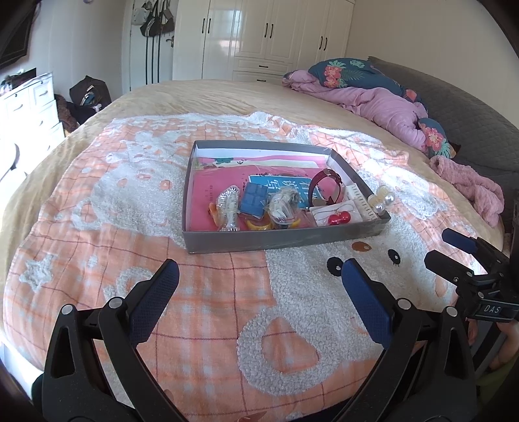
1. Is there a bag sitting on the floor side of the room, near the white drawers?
Yes, a dark one.
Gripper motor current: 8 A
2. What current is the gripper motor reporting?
The gripper motor is reporting 8 A.
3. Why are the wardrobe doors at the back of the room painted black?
They're white, not black.
4. How far apart, point to point, are the object at column 254, row 203 and the blanket at column 201, row 292 (inches)? Reply in plain English.
Between the object at column 254, row 203 and the blanket at column 201, row 292, the distance is 4.8 in.
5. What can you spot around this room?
A bed, patterned bedding, a tray of small items, white wardrobes, a bag and black grippers.
6. Report the point-to-point distance between the dark red watch at column 326, row 185 and the pearl hair clip at column 384, row 198. Use inches. Reply in plain English.
Going straight from the dark red watch at column 326, row 185 to the pearl hair clip at column 384, row 198 covers 5.0 in.
